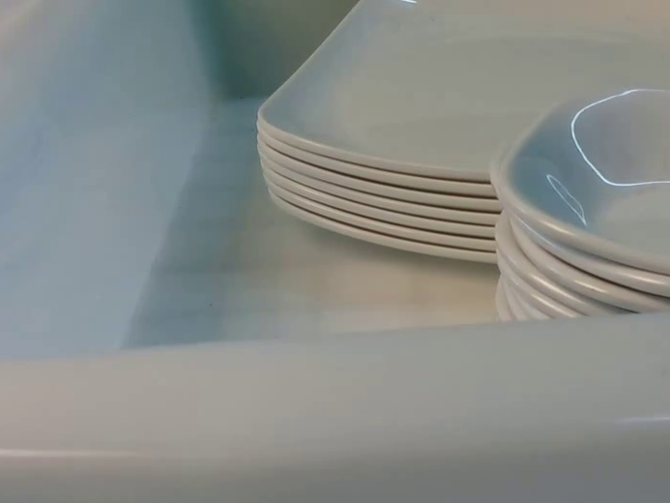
[request] Find the depth of the spot at pixel (x=396, y=61). A rough figure will do. Reply in plain English.
[reply] The depth of the spot at pixel (x=396, y=61) is 50 cm.
[request] How far does the spot at pixel (x=26, y=254) lie from the point of view of this shot? A rough figure will do. Reply in plain English.
[reply] The depth of the spot at pixel (x=26, y=254) is 32 cm.
[request] Tell me if the spot at pixel (x=125, y=134) is nearer to the camera than 70 cm.
[reply] Yep
[request] checking depth order, the spot at pixel (x=123, y=70) or the spot at pixel (x=648, y=500) nearer the camera? Reply in plain English.
[reply] Of the spot at pixel (x=648, y=500) and the spot at pixel (x=123, y=70), the one nearer the lens is the spot at pixel (x=648, y=500).
[request] Is the spot at pixel (x=279, y=487) in excess of 8.7 cm from the lens?
[reply] Yep
[request] Determine the distance from the spot at pixel (x=125, y=134) to the spot at pixel (x=26, y=254). A rough figure will do. Reply in plain English.
[reply] The estimated distance from the spot at pixel (x=26, y=254) to the spot at pixel (x=125, y=134) is 12 cm.
[request] Checking: how far is the spot at pixel (x=219, y=241) from my camera right now? A rough figure will do. Reply in plain English.
[reply] The spot at pixel (x=219, y=241) has a depth from the camera of 46 cm.
[request] Measure the spot at pixel (x=219, y=241) to the spot at pixel (x=279, y=487), straight line. A rough figure will do. Reply in plain English.
[reply] The actual distance between the spot at pixel (x=219, y=241) and the spot at pixel (x=279, y=487) is close to 33 cm.
